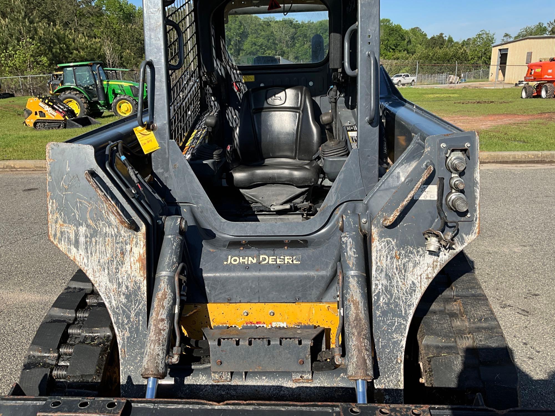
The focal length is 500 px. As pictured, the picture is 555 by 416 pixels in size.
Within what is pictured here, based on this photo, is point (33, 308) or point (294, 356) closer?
point (294, 356)

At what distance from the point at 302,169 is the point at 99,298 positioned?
68.8 inches

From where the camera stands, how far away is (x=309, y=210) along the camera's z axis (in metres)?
3.85

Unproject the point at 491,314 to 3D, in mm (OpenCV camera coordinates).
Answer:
(1066, 531, 2516)

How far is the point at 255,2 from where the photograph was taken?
4.38m

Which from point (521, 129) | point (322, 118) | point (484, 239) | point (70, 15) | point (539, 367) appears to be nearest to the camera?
point (539, 367)

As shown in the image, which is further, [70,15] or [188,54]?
[70,15]

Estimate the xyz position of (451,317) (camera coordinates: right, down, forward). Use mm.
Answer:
(882, 559, 2561)

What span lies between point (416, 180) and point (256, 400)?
1.32 metres

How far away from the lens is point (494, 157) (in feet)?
31.7

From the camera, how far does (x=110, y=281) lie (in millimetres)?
2480

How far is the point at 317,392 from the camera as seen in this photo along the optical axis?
244cm

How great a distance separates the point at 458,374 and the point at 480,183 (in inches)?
253

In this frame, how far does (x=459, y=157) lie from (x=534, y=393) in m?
1.67

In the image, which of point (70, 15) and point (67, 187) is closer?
point (67, 187)

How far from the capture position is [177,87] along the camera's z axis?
343 cm

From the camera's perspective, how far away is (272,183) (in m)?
3.94

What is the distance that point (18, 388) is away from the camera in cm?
228

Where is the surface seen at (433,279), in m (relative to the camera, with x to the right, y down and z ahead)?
(0.92, 0.42, 2.95)

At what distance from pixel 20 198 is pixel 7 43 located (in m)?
35.9

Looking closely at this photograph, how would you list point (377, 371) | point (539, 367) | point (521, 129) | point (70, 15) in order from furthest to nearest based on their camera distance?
point (70, 15)
point (521, 129)
point (539, 367)
point (377, 371)

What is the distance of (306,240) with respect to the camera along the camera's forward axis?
291 cm

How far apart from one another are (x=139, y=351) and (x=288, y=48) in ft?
10.3
